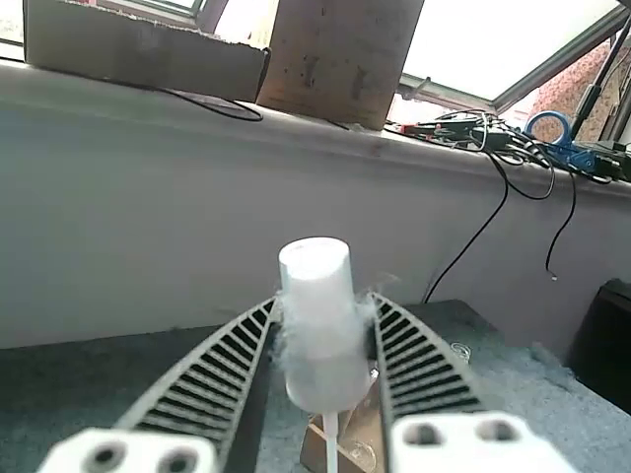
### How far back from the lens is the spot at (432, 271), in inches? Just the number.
28.6

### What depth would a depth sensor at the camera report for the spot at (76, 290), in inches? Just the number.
17.0

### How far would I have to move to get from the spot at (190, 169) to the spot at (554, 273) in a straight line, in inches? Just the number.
32.0

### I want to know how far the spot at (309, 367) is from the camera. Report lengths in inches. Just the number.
4.7

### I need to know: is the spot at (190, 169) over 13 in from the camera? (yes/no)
yes

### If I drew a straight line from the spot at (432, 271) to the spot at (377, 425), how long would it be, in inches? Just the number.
13.5

